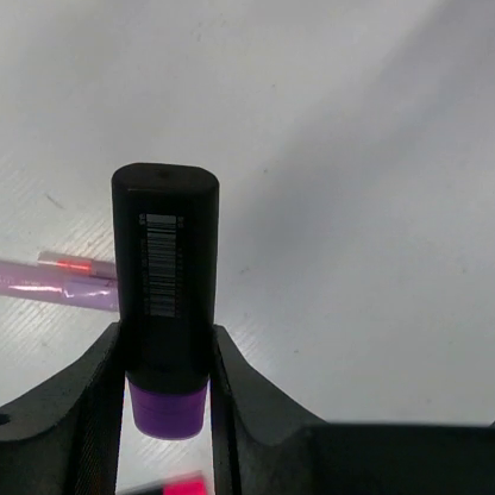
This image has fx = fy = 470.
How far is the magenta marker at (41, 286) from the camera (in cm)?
34.9
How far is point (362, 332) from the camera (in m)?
0.367
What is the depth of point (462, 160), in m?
0.359
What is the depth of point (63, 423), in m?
0.074
